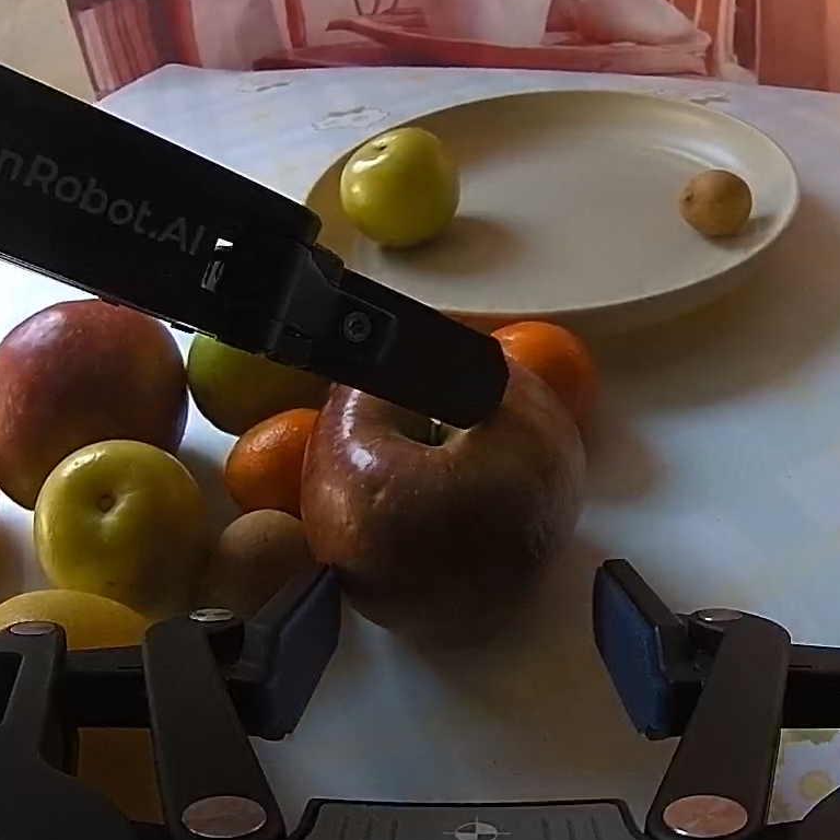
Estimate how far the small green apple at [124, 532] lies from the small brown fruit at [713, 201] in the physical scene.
around 228mm
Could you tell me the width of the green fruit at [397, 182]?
around 46mm
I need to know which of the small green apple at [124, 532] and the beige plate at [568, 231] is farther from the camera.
the beige plate
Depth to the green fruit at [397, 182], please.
around 301mm
